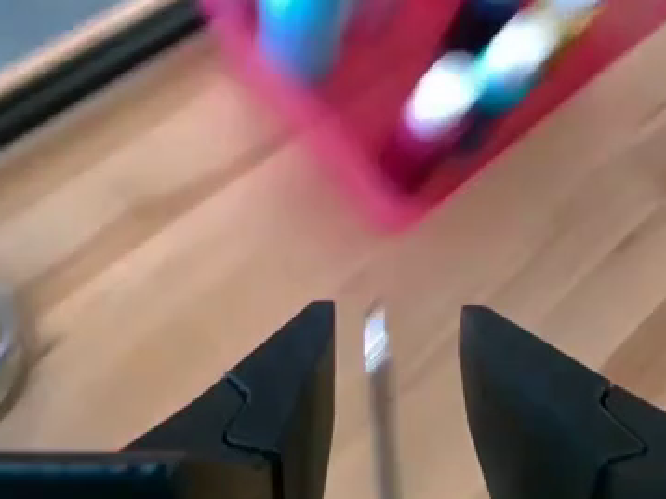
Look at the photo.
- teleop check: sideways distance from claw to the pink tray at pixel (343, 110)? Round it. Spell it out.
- left one centimetre
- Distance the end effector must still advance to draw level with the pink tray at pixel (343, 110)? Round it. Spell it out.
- twenty-nine centimetres
